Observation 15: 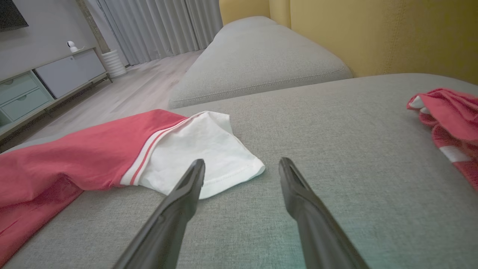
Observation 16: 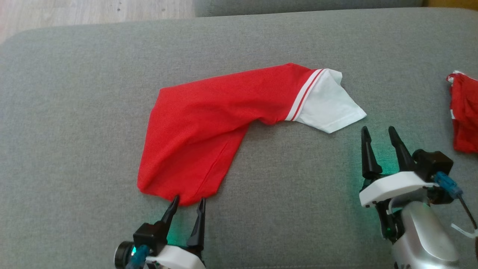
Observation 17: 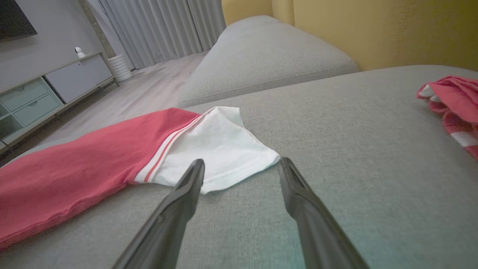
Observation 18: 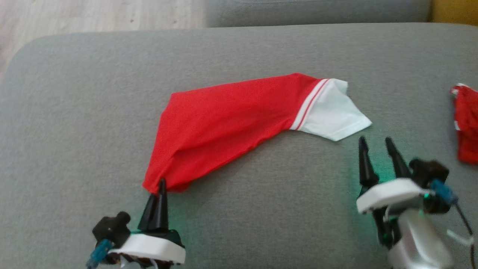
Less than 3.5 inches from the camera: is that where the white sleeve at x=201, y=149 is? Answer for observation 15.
no

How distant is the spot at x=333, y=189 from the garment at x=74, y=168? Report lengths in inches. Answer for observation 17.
10.5 inches

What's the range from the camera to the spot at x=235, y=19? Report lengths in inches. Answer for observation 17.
89.9 inches

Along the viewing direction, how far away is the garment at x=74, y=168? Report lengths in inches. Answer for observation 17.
7.9 inches

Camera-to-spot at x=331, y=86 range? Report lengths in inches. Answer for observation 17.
12.1 inches

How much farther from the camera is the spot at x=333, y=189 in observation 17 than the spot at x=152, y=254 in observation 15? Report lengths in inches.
3.6 inches

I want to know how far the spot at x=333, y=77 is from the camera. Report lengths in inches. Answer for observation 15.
18.9 inches

